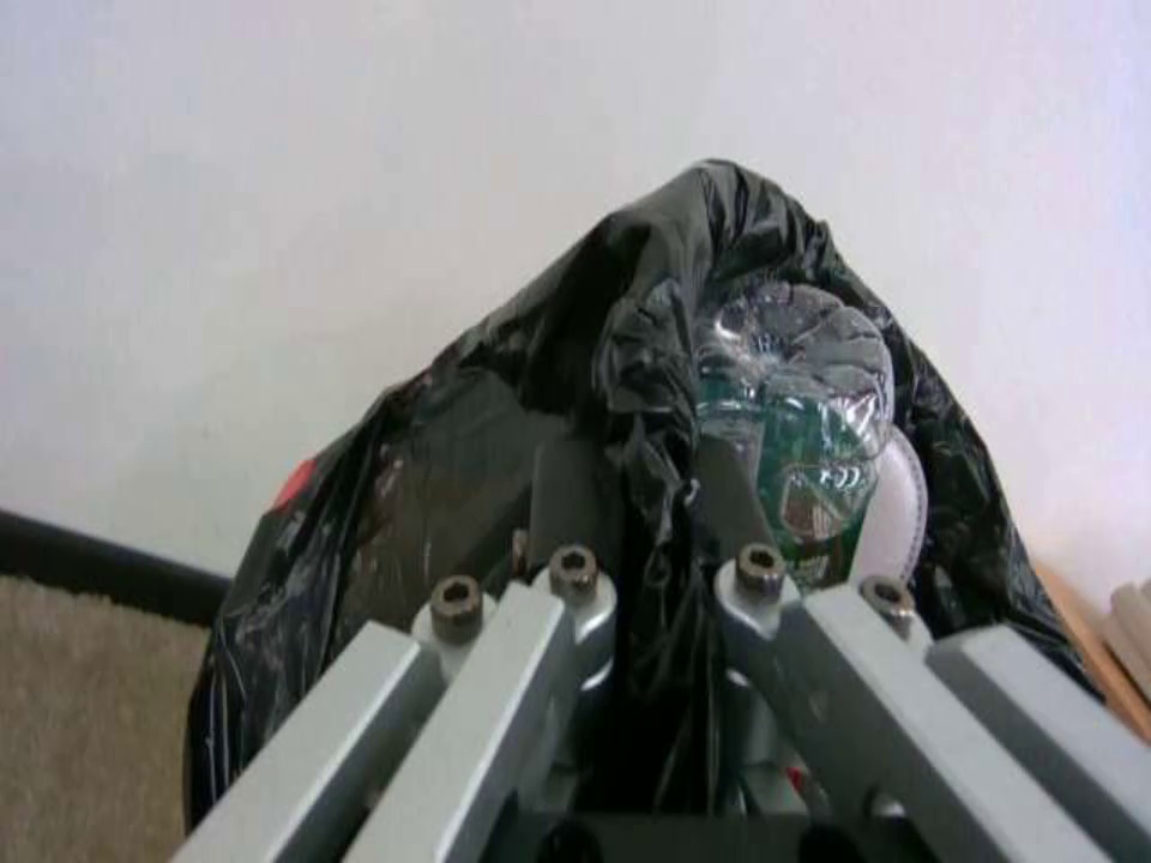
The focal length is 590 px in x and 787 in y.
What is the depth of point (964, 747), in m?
0.063
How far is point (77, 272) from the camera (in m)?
0.355
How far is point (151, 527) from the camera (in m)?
0.476
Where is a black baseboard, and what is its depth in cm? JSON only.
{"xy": [42, 553], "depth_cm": 46.6}
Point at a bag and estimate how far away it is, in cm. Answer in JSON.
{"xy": [417, 499], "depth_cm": 14.3}
